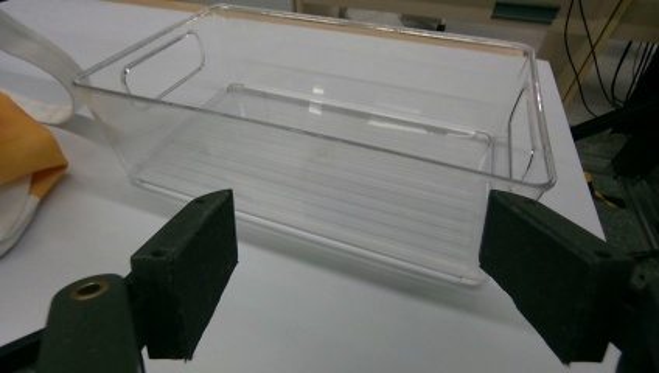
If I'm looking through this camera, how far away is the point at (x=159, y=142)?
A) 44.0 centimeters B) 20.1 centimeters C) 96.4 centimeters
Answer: B) 20.1 centimeters
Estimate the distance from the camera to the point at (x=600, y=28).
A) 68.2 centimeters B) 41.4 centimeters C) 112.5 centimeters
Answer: C) 112.5 centimeters
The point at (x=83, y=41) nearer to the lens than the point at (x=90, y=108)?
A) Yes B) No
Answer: B) No
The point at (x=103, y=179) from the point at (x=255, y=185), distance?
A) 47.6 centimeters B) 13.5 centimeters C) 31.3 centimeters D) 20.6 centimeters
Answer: B) 13.5 centimeters
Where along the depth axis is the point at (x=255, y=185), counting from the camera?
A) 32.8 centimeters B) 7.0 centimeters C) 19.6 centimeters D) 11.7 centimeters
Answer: C) 19.6 centimeters
